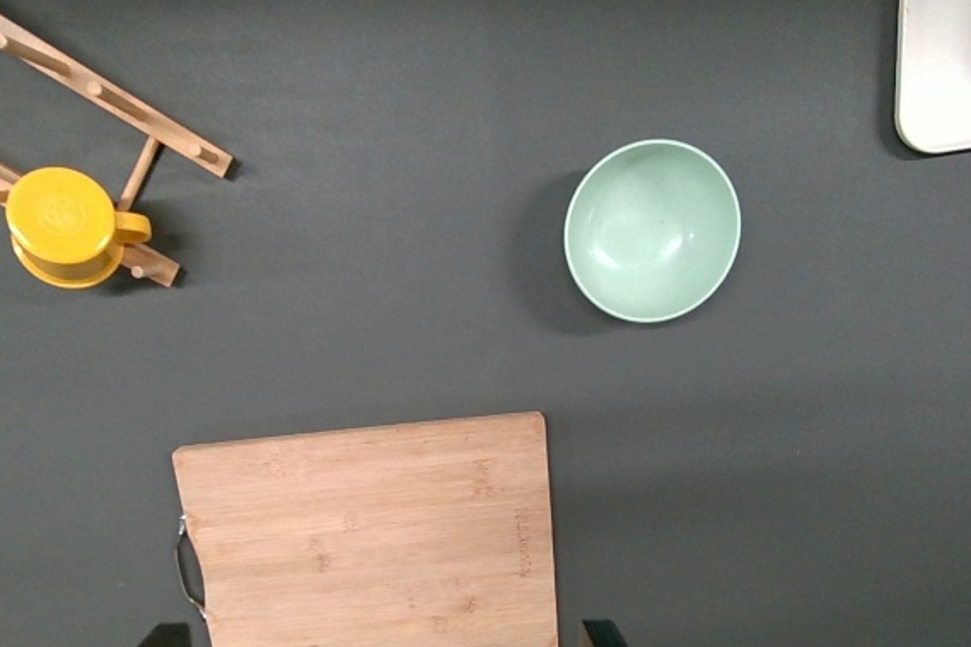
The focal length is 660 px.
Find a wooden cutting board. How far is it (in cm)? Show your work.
Pixel: (388, 547)
Edges: (202, 565), (550, 533)
Apparent span = √((550 - 202)² + (565 - 533)²) = 349 px
Actual span ≈ 32.0 cm
Depth = focal length · actual span / apparent span = 660 · 32.0 / 349 = 60.5 cm
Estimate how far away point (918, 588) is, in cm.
62.5
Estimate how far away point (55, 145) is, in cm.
53.1
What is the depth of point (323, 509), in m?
0.593
